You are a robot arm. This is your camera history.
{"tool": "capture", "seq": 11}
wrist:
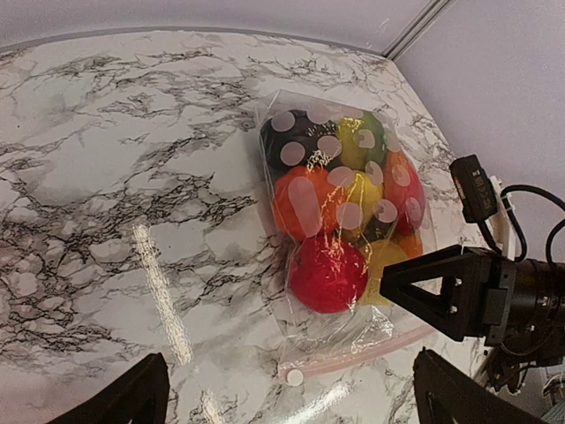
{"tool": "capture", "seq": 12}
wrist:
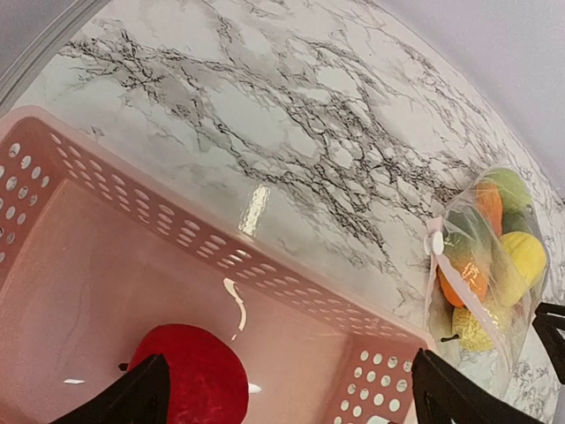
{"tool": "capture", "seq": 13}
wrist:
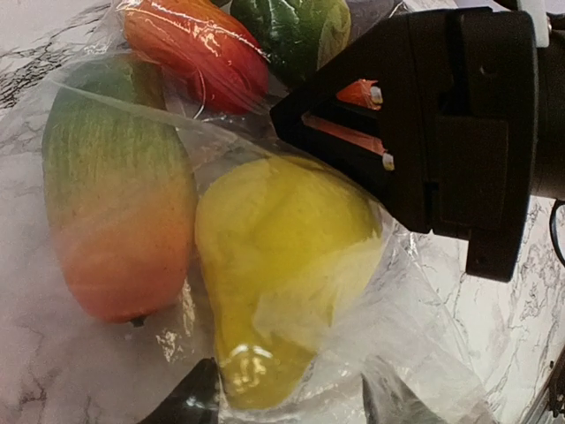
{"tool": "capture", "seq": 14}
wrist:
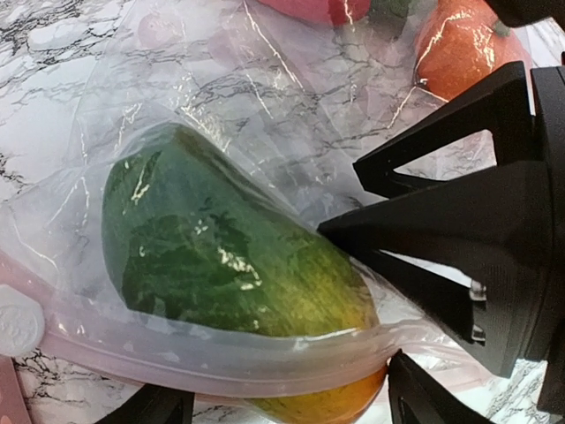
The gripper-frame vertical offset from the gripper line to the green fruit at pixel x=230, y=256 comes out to 4.8 centimeters up.
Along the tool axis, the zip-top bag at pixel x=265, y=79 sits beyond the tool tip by 8.5 centimeters.
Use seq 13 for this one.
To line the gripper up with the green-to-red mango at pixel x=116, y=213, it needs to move 5.2 centimeters to the left.
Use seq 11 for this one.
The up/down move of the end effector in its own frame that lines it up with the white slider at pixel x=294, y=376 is 16.8 centimeters down.
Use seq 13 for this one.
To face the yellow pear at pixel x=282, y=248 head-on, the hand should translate 0.3 centimeters to the left and 4.4 centimeters up.
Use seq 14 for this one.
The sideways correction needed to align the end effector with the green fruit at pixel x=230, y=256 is 1.6 centimeters to the left.
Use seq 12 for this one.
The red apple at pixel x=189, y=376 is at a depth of 12.8 centimeters.
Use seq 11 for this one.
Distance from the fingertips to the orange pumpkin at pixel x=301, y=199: 20.1 centimeters.
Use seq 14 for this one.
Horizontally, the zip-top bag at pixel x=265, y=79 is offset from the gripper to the left.
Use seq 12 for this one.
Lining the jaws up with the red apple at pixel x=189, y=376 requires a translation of 4.9 centimeters to the left and 3.6 centimeters down.
